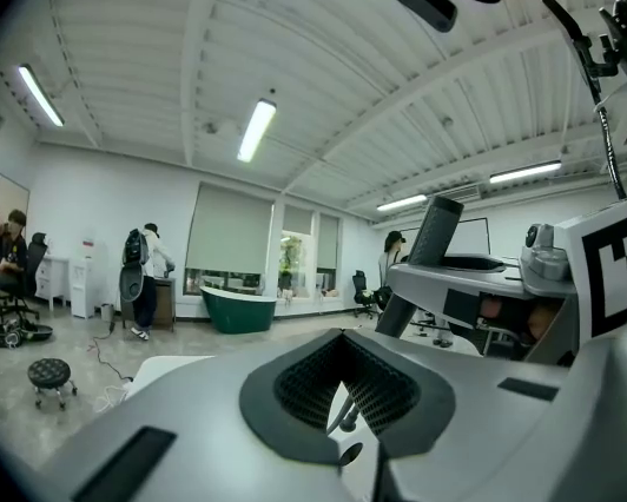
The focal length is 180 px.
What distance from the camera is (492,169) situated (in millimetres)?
1955

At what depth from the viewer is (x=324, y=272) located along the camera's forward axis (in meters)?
4.445

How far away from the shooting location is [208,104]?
1644 millimetres

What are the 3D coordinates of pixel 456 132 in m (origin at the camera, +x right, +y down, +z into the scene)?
(1.803, -1.541, 1.578)

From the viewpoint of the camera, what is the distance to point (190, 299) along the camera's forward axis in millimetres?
2864

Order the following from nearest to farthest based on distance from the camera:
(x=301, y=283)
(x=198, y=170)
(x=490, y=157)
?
1. (x=490, y=157)
2. (x=198, y=170)
3. (x=301, y=283)

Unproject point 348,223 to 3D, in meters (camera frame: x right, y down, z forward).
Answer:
(0.935, -0.754, 4.727)

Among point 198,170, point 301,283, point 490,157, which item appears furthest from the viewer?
point 301,283

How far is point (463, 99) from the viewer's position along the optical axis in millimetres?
1100

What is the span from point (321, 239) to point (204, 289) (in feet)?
8.995

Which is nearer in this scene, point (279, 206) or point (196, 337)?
point (196, 337)

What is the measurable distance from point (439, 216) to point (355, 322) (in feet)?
12.967

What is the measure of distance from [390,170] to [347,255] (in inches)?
96.87

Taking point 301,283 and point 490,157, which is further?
point 301,283

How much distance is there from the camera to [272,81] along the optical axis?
1385 millimetres

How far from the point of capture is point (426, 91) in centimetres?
106.1

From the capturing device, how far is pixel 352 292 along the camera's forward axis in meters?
4.647

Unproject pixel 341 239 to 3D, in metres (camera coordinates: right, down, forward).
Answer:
(0.714, -0.291, 4.580)

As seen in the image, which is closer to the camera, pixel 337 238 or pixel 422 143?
pixel 422 143

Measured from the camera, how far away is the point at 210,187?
319.2 cm

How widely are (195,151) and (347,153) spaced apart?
258.4 cm

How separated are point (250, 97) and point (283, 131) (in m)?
0.653

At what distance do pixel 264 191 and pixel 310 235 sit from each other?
1.435m
